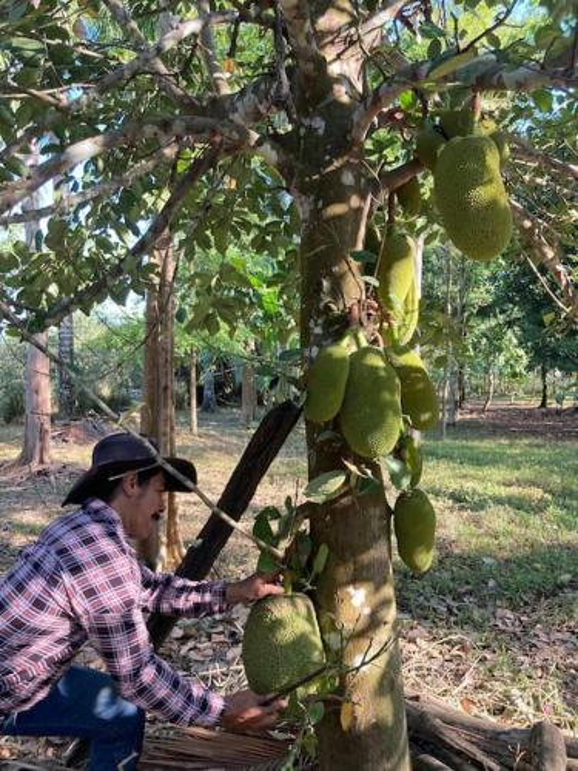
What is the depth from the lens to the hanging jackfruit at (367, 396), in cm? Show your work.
Opposite edges: (370, 346), (370, 459)
Physical span across the line of sight ≈ 20.9 cm
Span in the image = 459 - 346 = 113 px
Focal length ≈ 760 px
Distance = focal length × physical span / span in the image = 760 × 20.9 / 113 = 140.6 cm
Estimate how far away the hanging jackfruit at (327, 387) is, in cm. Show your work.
Opposite edges: (334, 343), (319, 423)
Physical span across the line of sight ≈ 15.4 cm
Span in the image = √((334 - 319)² + (423 - 343)²) = 81 px
Distance = focal length × physical span / span in the image = 760 × 15.4 / 81 = 144.5 cm
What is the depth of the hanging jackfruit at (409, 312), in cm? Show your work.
Opposite edges: (417, 282), (399, 345)
Physical span across the line of sight ≈ 14.0 cm
Span in the image = √((417 - 399)² + (345 - 282)²) = 66 px
Distance = focal length × physical span / span in the image = 760 × 14.0 / 66 = 161.2 cm
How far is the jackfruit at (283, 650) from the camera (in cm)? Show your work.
Opposite edges: (283, 593), (283, 689)
Physical span across the line of sight ≈ 17.9 cm
Span in the image = 689 - 593 = 96 px
Distance = focal length × physical span / span in the image = 760 × 17.9 / 96 = 141.7 cm
